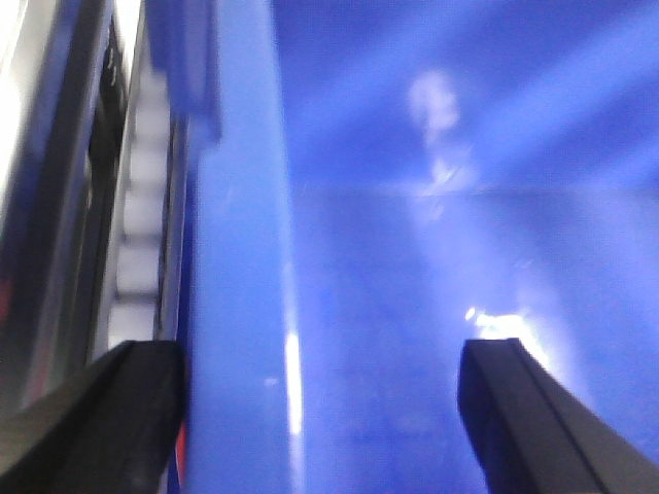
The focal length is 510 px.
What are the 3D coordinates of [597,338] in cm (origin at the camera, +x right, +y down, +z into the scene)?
(17.0, 6.8, 31.0)

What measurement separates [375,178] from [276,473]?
0.251 m

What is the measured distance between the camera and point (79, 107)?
31.6 cm

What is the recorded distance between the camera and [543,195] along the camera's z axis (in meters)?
0.348

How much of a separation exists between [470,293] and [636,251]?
0.126 metres

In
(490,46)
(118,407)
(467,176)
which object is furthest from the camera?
(467,176)

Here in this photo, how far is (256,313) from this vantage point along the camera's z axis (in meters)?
0.104

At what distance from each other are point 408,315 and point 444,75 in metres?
0.134

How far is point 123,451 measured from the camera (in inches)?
3.01

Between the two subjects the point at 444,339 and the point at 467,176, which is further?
the point at 467,176

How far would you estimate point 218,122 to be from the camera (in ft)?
0.435

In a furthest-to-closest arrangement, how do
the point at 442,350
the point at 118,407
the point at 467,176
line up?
the point at 467,176 → the point at 442,350 → the point at 118,407

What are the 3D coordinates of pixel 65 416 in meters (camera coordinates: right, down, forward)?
(-0.038, 0.030, 0.079)

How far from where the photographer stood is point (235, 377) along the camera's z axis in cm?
9.8

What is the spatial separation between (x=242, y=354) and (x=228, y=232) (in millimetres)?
29

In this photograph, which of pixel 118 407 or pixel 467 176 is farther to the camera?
pixel 467 176

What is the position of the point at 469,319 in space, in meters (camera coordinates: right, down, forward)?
(0.090, 0.056, 0.302)

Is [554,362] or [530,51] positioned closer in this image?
[530,51]

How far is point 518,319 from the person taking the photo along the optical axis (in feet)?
1.008

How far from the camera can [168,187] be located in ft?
1.101

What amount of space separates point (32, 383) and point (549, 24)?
0.978ft

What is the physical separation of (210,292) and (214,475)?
34mm

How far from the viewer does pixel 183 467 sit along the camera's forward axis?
91 mm
